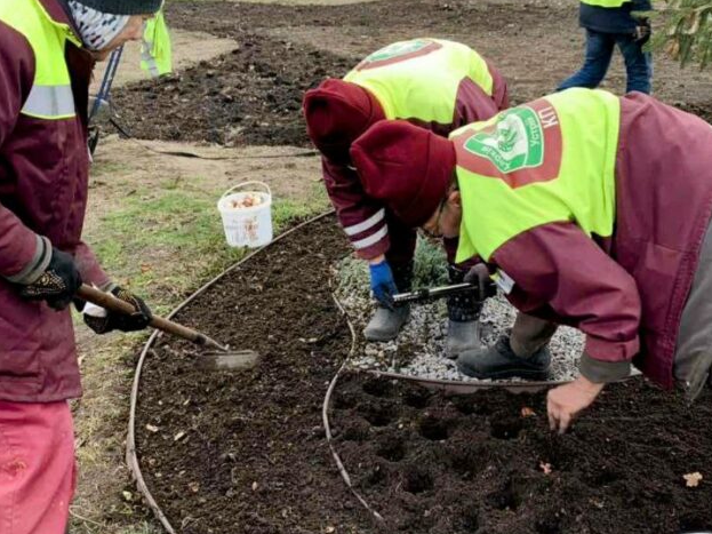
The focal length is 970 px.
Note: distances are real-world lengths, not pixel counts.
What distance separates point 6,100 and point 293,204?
3796mm

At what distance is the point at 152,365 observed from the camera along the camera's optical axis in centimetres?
395

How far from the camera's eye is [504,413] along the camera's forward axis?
11.3ft

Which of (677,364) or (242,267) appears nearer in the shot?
(677,364)

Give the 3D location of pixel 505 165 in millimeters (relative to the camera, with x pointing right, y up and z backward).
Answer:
(363, 246, -2324)

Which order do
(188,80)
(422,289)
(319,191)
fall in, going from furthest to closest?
(188,80) > (319,191) > (422,289)

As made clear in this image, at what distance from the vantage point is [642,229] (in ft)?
7.69

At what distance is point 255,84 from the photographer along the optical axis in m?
8.89

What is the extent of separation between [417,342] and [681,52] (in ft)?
9.16

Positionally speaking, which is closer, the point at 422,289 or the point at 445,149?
the point at 445,149

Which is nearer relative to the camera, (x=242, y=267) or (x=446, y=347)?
(x=446, y=347)

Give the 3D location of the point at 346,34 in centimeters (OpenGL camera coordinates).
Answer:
(-11, 280, -1169)

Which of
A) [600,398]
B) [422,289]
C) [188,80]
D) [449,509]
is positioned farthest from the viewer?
[188,80]

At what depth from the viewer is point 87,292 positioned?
8.04ft

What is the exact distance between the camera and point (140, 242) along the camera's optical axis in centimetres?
531

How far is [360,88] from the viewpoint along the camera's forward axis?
11.0ft

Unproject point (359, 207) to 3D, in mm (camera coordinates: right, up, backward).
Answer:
(15, 228, -3719)

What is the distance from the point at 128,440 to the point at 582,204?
189 centimetres

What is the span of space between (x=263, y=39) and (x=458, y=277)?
25.4 ft

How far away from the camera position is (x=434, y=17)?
13.2 m

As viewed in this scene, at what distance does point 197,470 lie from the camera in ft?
10.7

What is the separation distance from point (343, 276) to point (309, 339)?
0.63 meters

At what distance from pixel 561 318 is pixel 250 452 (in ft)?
4.16
